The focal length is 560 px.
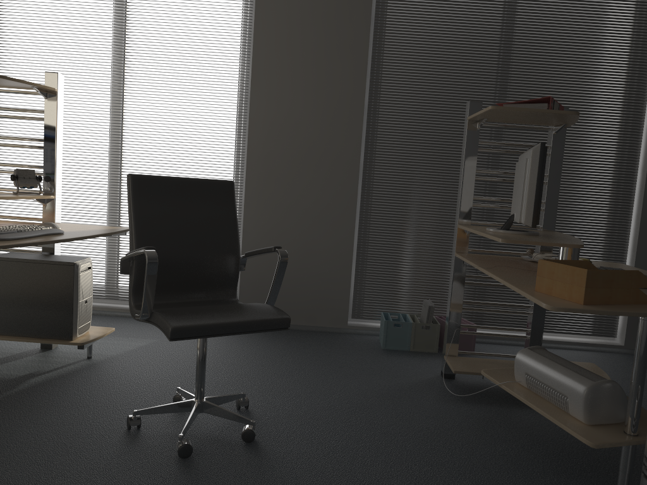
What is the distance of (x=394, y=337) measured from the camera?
371 cm

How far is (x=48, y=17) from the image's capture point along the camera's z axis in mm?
3929

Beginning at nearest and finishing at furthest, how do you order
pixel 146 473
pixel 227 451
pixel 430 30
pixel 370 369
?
pixel 146 473
pixel 227 451
pixel 370 369
pixel 430 30

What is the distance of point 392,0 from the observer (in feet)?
12.7

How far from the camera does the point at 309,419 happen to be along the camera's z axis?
2530 mm

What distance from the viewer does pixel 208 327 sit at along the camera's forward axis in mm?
2007

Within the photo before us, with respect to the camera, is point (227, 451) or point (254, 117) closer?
point (227, 451)

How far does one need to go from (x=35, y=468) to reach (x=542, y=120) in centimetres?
269

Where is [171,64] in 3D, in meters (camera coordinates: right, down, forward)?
(-1.08, -1.26, 3.98)

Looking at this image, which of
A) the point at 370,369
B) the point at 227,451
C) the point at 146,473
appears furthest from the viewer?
the point at 370,369

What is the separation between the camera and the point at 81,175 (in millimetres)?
4168

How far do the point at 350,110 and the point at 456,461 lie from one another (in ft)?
8.12

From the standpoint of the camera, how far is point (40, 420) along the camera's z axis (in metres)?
2.34

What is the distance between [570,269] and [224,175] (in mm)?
2714

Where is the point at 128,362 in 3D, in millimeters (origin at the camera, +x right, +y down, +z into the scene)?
(-1080, 667, 3105)

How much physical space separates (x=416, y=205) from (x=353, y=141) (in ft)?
2.12

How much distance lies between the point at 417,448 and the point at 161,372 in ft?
4.70

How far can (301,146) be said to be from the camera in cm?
393

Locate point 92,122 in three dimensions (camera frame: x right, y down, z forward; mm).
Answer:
(-1700, -881, 4124)

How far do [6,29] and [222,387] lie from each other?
3.02m

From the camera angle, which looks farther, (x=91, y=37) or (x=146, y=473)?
(x=91, y=37)

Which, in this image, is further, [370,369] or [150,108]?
[150,108]

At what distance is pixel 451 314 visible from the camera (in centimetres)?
317
